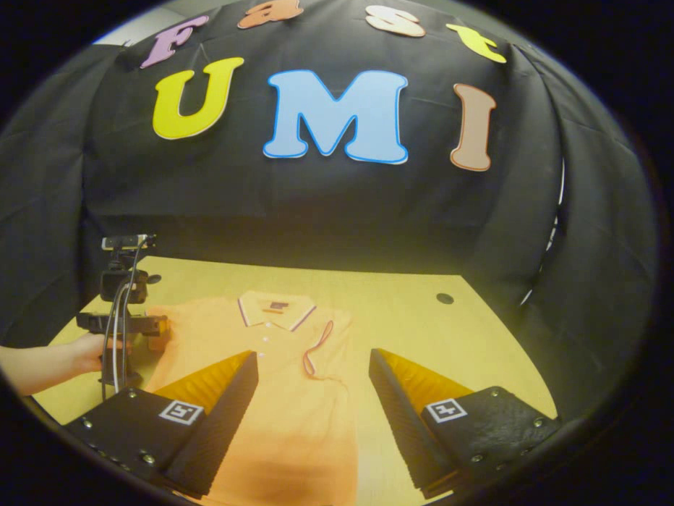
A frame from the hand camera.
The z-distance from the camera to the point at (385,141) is 49.2 centimetres.
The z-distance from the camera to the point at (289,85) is 40.9 centimetres.
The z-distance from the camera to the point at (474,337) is 44.3 centimetres.
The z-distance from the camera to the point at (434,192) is 57.0 centimetres.
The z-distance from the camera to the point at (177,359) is 29.6 centimetres.
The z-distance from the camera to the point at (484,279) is 68.1 centimetres.
